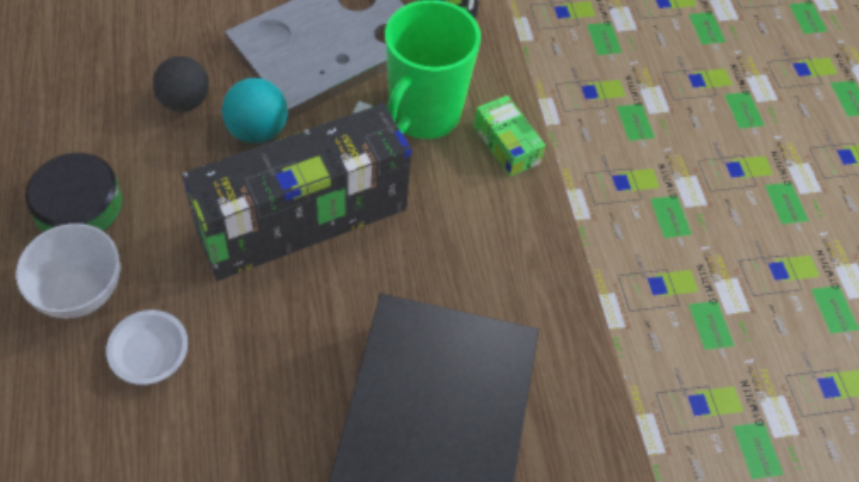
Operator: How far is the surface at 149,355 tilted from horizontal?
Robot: 0 degrees
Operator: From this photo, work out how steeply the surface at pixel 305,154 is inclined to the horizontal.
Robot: 0 degrees
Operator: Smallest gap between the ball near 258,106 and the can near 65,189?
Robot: 11.7 cm
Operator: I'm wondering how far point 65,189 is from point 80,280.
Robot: 8.7 cm
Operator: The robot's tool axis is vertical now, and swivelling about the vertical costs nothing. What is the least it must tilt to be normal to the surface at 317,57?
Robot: 0 degrees
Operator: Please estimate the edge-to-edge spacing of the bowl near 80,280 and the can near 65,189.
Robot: 0.8 cm
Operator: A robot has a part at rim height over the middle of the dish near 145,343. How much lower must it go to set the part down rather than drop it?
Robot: 1.1 cm
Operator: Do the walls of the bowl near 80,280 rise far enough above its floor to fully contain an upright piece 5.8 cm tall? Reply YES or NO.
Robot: NO
